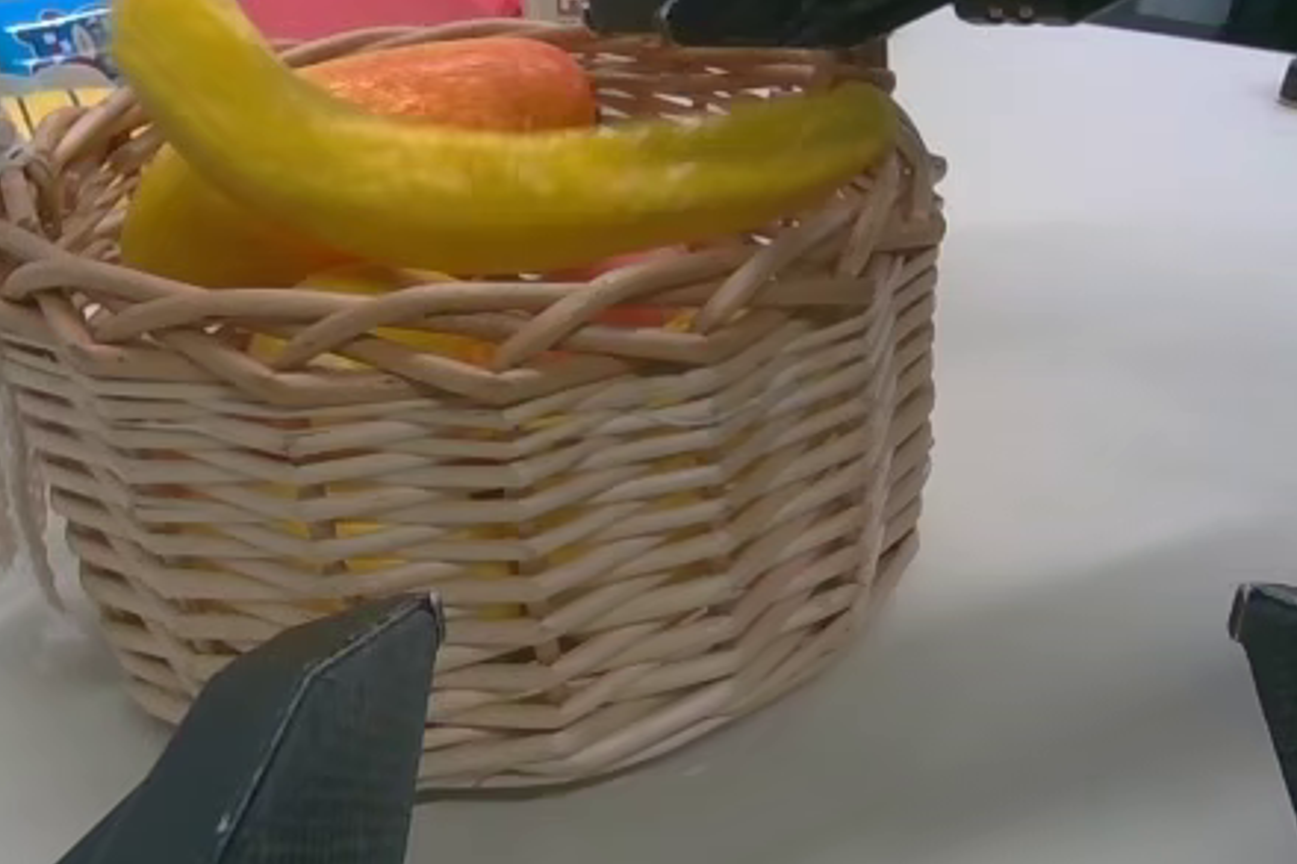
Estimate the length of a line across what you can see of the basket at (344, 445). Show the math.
True size: about 17.9 cm
Edge pixels: (21, 428), (925, 476)
Apparent size = sqrt((925 - 21)^2 + (476 - 428)^2) = 905 px
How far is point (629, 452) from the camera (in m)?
0.19
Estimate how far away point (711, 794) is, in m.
0.23
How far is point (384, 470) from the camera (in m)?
0.18
